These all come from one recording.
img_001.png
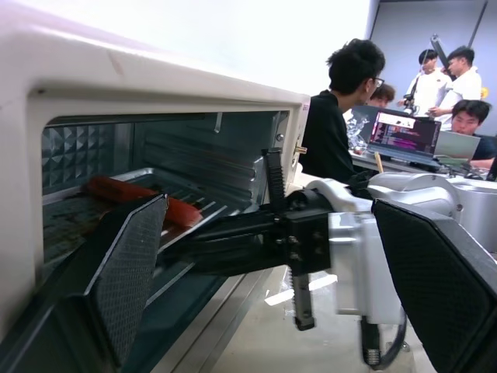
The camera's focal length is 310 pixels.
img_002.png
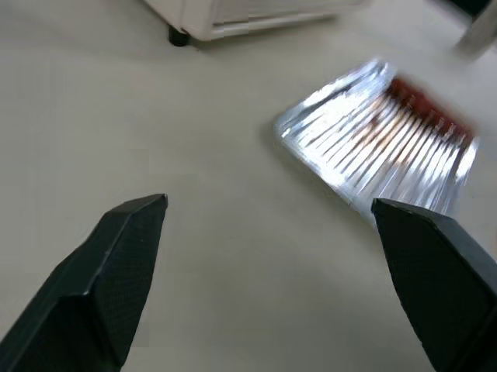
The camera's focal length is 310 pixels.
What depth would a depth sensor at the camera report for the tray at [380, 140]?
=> About 10.2 inches
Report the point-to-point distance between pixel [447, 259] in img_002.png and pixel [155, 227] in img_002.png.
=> About 2.9 inches
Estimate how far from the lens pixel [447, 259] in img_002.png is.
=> About 2.6 inches
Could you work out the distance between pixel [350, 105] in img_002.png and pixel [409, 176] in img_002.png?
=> About 3.2 inches
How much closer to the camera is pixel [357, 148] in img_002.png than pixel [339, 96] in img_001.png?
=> 33.3 inches
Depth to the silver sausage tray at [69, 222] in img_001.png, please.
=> About 10.8 inches
